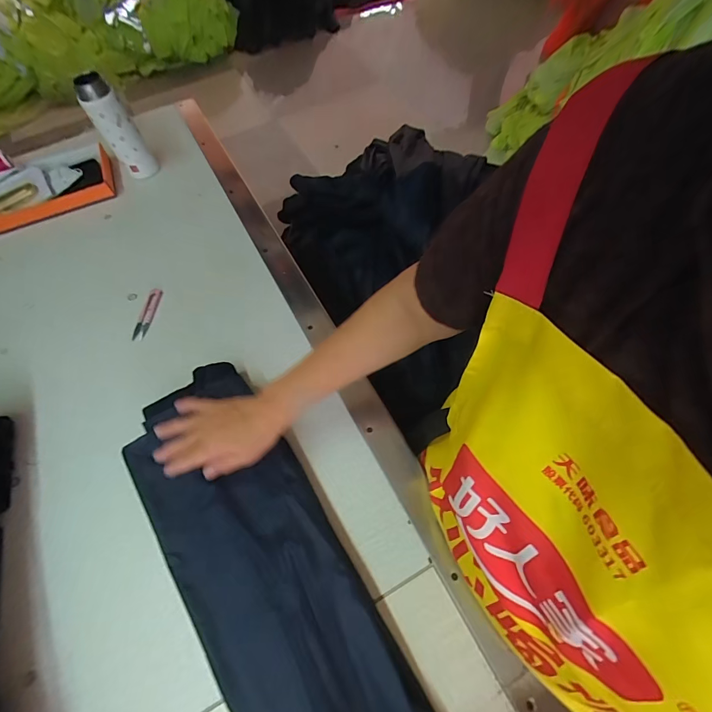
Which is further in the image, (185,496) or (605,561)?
(185,496)

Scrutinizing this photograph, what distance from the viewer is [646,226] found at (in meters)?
0.165

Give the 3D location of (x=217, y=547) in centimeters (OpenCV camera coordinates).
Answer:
(-15.9, 22.1, 42.7)

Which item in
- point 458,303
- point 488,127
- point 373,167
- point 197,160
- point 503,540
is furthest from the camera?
point 488,127

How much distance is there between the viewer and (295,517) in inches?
17.20

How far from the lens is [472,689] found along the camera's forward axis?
1.263 feet

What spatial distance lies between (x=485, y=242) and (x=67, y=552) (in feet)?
2.009

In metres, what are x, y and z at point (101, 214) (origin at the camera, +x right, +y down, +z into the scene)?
(-0.533, -0.296, 0.775)

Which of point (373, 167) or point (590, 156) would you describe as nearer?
point (590, 156)

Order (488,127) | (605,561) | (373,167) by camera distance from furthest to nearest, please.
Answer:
(488,127)
(373,167)
(605,561)

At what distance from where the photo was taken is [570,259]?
193 mm

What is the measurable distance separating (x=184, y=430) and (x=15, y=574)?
0.294m

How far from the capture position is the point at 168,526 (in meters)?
0.442

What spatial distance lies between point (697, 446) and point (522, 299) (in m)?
0.106

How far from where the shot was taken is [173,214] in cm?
75.0

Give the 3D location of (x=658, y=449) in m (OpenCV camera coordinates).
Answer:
(0.140, 0.043, 0.172)

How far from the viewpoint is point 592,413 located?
200 millimetres

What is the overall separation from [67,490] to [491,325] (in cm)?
60.0

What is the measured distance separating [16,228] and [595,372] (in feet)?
3.424

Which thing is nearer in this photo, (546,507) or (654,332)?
(654,332)

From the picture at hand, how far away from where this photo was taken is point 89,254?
0.731 metres

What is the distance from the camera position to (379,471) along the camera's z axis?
497mm

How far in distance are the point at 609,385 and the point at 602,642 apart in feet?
0.491
